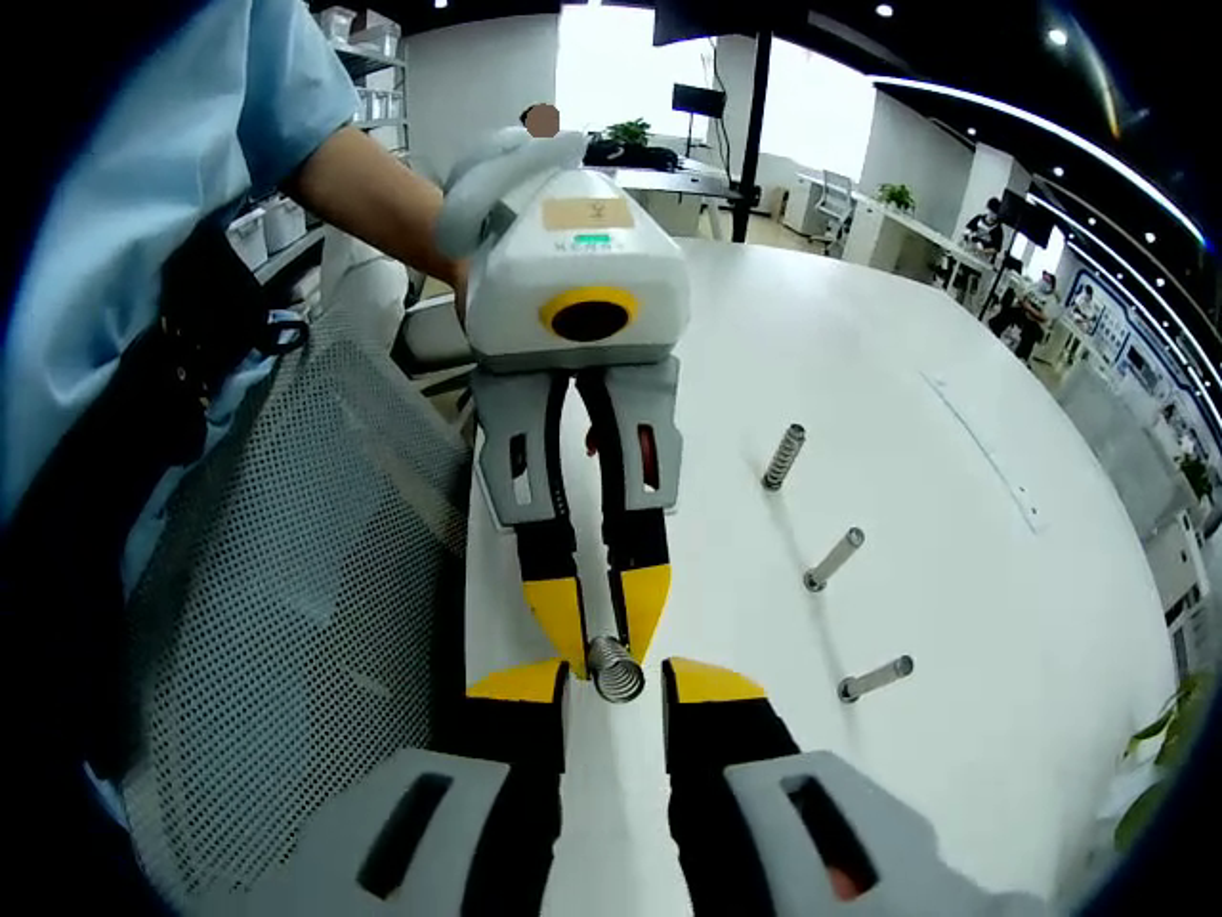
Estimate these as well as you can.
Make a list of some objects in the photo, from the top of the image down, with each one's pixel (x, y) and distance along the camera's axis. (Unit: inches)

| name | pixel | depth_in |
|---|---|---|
| green potted plant | [636, 130] | 82.9 |
| white desk | [715, 184] | 32.8 |
| green potted plant | [898, 195] | 97.5 |
| white desk | [879, 235] | 97.9 |

